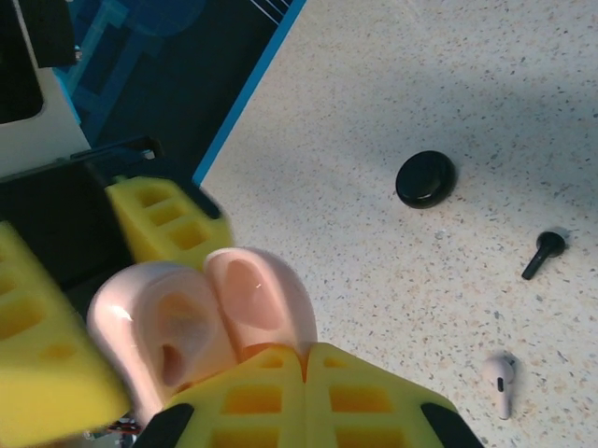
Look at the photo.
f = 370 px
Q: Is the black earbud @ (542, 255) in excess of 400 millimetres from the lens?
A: No
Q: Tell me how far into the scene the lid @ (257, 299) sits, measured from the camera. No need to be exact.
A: 86 millimetres, roughly.
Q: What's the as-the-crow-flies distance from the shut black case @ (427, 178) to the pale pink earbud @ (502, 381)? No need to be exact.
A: Around 150 millimetres, point to point.
